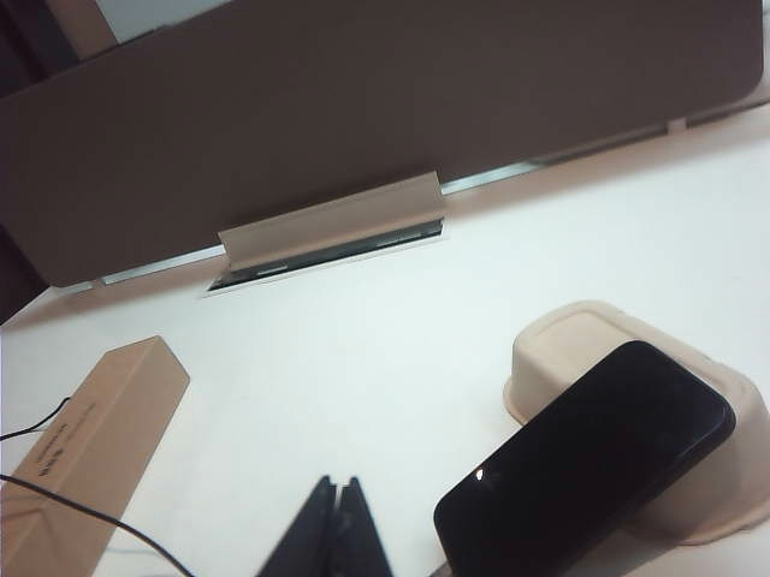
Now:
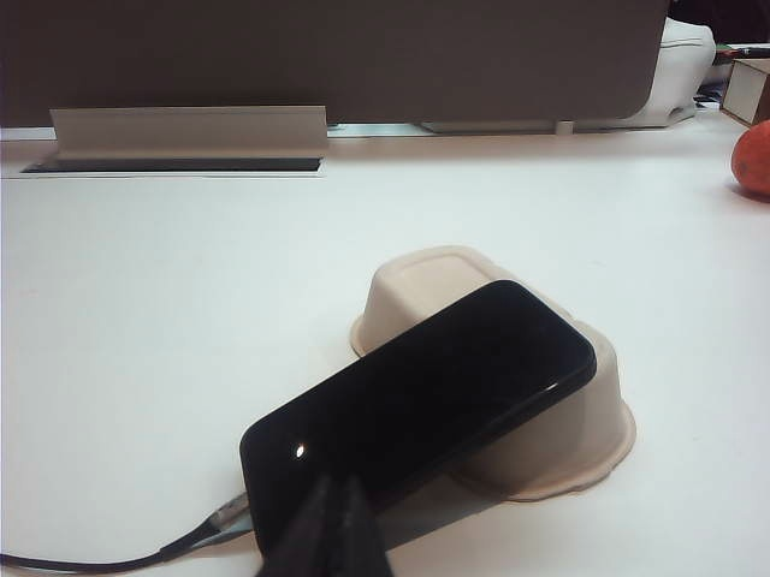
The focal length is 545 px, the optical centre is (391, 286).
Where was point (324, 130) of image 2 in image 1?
[438, 191]
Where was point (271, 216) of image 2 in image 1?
[411, 290]
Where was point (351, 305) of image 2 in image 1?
[499, 368]
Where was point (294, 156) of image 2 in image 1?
[417, 223]
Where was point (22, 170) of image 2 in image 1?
[208, 288]
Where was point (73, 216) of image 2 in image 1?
[257, 324]
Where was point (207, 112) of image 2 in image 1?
[337, 204]
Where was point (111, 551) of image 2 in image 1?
out of view
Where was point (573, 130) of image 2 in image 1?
[687, 125]
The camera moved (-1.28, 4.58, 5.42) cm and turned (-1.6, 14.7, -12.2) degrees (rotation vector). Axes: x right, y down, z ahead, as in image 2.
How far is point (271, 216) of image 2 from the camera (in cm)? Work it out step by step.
Same point in image 1: (411, 290)
Lens distortion: small
Corrected for the turn = (411, 290) rotated by (1.6, -14.7, 12.2) degrees = (271, 264)
Shift in y = 264 - 216 = 48 px
Pixels from centre = 264 - 286 = -22 px
Depth = (focal length × move down - pixels from centre × move ahead) / shift = (545 × 4.58 - (-22) × 5.42) / 48 = (2496.1 - (-119.24)) / 48 = 2615.34 / 48 = 54.5 cm
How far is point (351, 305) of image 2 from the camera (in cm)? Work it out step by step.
Same point in image 1: (499, 368)
Lens distortion: small
Corrected for the turn = (499, 368) rotated by (1.6, -14.7, 12.2) degrees = (341, 357)
Shift in y = 357 - 305 = 52 px
Pixels from centre = 357 - 286 = 71 px
Depth = (focal length × move down - pixels from centre × move ahead) / shift = (545 × 4.58 - 71 × 5.42) / 52 = (2496.1 - 384.82) / 52 = 2111.28 / 52 = 40.6 cm
